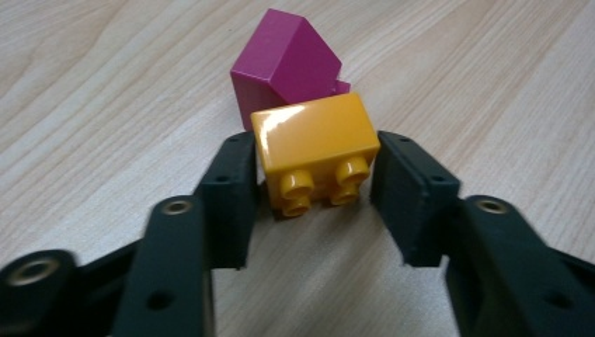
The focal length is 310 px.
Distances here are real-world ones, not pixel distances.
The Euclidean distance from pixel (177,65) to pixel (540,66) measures 16.2cm.
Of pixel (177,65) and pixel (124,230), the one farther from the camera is pixel (177,65).
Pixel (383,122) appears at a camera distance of 12.2cm.
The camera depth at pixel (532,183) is 11.1cm.
